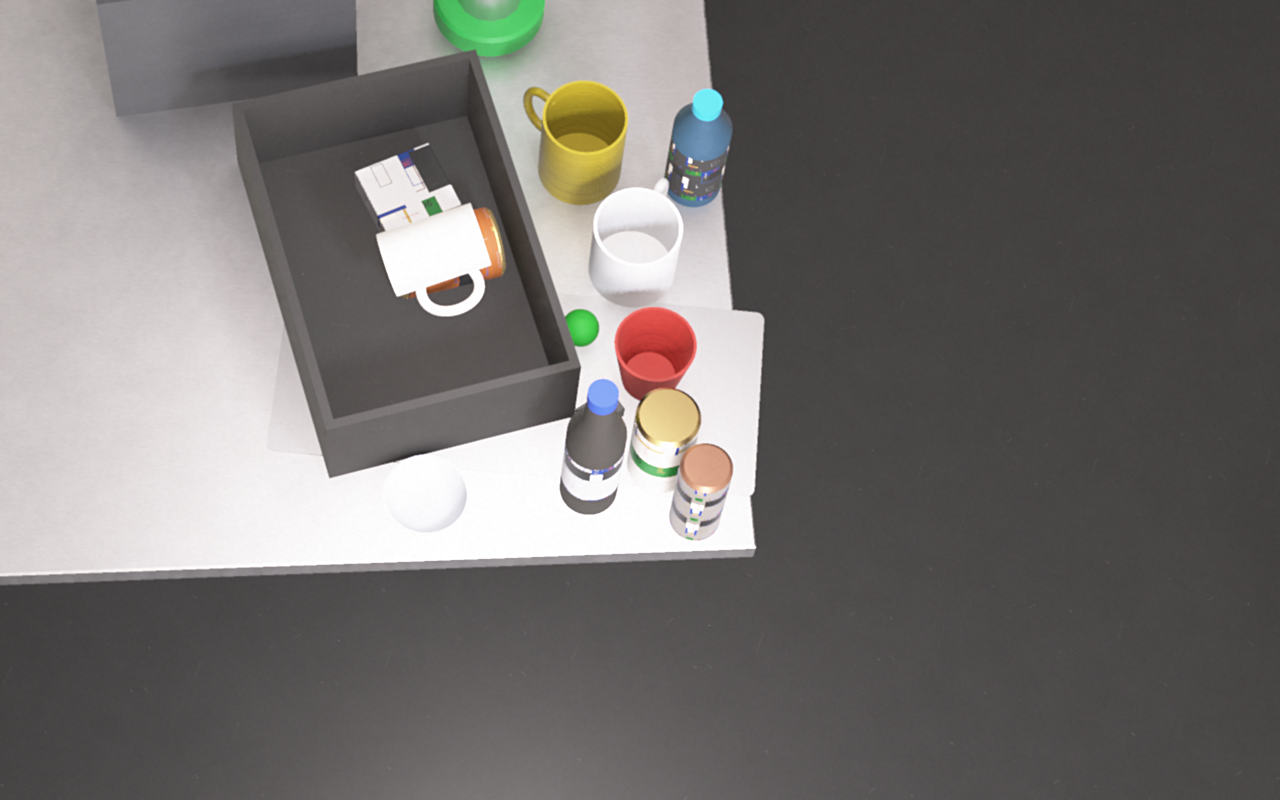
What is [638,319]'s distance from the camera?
2.89 meters

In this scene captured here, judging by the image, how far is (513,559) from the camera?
112.28 inches

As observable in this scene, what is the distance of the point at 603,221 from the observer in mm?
2949

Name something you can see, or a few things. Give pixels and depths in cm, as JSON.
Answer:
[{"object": "box", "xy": [405, 188], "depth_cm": 297.0}, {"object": "mug", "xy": [579, 140], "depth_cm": 304.6}]

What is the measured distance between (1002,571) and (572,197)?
34.95 inches

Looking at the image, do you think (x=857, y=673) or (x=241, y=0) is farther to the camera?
(x=857, y=673)

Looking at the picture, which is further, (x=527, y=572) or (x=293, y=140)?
(x=527, y=572)

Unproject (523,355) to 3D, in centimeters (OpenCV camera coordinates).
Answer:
(-12.1, -4.6, 293.3)

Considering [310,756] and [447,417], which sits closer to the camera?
[447,417]

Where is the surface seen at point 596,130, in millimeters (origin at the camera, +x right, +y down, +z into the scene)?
(-47, -290, 3038)

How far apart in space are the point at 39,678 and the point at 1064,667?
1258mm

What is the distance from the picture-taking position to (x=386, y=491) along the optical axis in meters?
2.83

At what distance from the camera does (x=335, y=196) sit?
117.87 inches

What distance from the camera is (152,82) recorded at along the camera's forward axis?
2.97 metres

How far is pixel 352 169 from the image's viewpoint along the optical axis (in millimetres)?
3009

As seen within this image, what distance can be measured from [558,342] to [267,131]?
394 millimetres

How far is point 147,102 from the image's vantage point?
3.00 m

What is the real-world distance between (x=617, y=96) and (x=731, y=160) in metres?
0.85
